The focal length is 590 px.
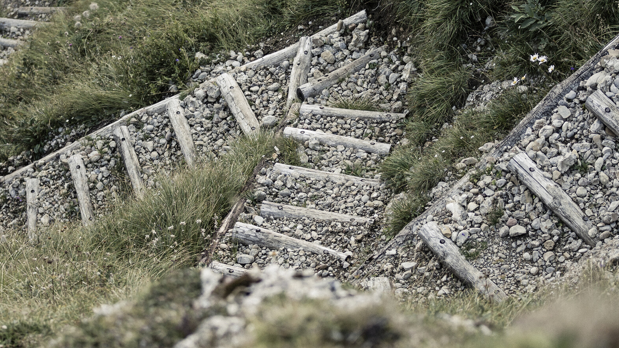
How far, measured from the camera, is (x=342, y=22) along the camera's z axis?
295 inches

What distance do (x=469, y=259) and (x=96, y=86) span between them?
19.1 feet

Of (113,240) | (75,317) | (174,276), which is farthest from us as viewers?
(113,240)

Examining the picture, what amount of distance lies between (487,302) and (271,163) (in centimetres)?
304

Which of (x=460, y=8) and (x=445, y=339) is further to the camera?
(x=460, y=8)

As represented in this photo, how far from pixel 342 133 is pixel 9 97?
5633 mm

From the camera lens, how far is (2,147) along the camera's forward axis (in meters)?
8.43

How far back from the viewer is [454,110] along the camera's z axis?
246 inches

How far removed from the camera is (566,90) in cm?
502

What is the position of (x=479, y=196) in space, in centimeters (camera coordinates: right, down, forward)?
(148, 20, 501)

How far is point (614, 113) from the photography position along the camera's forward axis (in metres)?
4.74

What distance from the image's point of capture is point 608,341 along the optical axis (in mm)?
1900

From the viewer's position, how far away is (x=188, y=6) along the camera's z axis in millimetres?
8987

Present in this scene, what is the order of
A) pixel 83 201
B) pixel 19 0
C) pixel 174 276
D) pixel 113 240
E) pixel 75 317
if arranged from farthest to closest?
pixel 19 0, pixel 83 201, pixel 113 240, pixel 75 317, pixel 174 276

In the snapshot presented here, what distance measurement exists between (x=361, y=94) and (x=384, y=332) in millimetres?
4949

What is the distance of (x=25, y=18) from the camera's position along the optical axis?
37.5ft

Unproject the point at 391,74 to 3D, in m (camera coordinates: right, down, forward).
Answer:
(1.00, -1.21, 7.05)

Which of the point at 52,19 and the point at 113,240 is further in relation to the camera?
the point at 52,19

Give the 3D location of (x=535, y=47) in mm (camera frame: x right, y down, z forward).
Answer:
(2288, -1285, 5762)

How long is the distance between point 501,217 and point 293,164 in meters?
2.50

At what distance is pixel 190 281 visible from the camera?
10.5 feet

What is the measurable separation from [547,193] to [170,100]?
15.6 ft

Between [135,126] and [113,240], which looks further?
[135,126]
